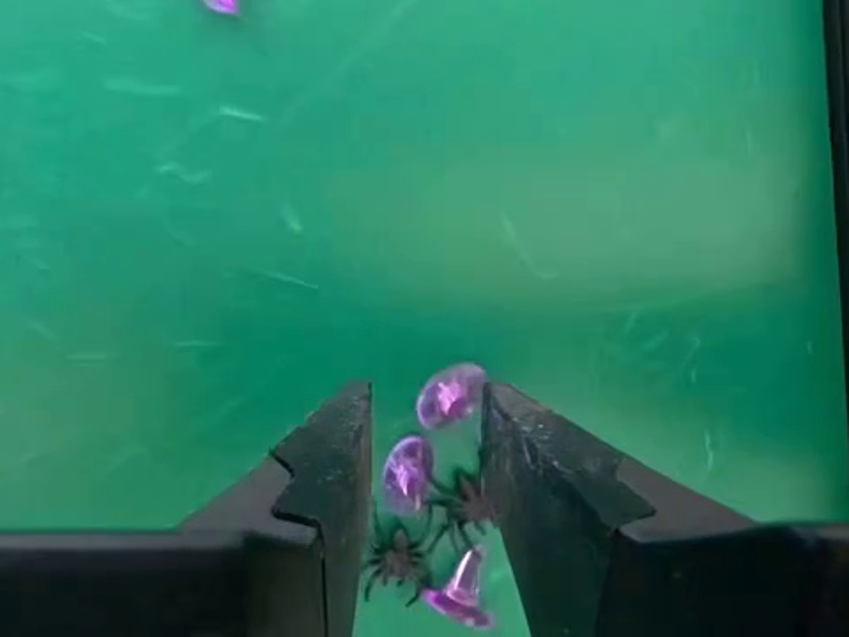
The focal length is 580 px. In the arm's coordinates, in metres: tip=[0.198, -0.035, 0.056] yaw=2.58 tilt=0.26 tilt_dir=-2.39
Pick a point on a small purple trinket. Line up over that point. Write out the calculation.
Small purple trinket: pixel (450, 397)
Going straight down, the gripper lands at: (405, 355)
Gap right in the image ≈ 0.014 m
Gap up in the image ≈ -0.013 m
Image right, in the arm's axes = (cos(yaw), sin(yaw)) = (cos(2.58), sin(2.58)) = (-0.846, 0.533)
Image up, in the arm's axes = (-sin(yaw), cos(yaw)) = (-0.533, -0.846)
Move = gap right × image right + gap up × image up = 0.014 × (-0.846, 0.533) + (-0.013) × (-0.533, -0.846) = (-0.005, 0.018) m
Target = tip + move = (0.198, -0.035) + (-0.005, 0.018) = (0.193, -0.017) m
Distance to move = √((-0.005)² + 0.018²) = 0.019 m
Lined up before moving (within 0.02 m)? 0.019 < 0.02, so yes
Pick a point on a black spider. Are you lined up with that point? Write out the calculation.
Black spider: pixel (398, 556)
Going straight down, the gripper lands at: (405, 355)
Gap right in the image ≈ -0.003 m
Gap up in the image ≈ -0.063 m
Image right, in the arm's axes = (cos(yaw), sin(yaw)) = (cos(2.58), sin(2.58)) = (-0.846, 0.533)
Image up, in the arm's axes = (-sin(yaw), cos(yaw)) = (-0.533, -0.846)
Move = gap right × image right + gap up × image up = -0.003 × (-0.846, 0.533) + (-0.063) × (-0.533, -0.846) = (0.036, 0.052) m
Target = tip + move = (0.198, -0.035) + (0.036, 0.052) = (0.234, 0.017) m
Distance to move = √(0.036² + 0.052²) = 0.063 m
Lined up (within 0.02 m)? 0.063 ≥ 0.02, so no
